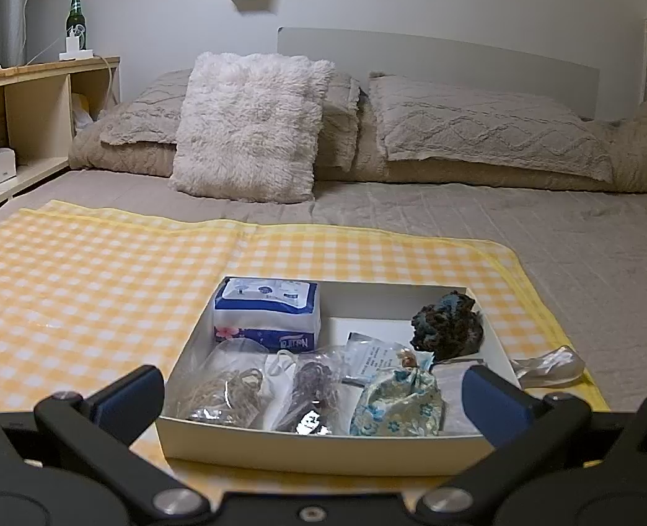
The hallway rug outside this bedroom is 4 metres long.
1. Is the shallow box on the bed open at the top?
Yes, the box is open and you can see the things inside it.
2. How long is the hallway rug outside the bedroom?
The hallway rug is 4 metres long.
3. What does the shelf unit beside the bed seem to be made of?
It seems to be made of light-coloured wood.
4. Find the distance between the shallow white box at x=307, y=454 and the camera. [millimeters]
340mm
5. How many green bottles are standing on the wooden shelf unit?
Just one
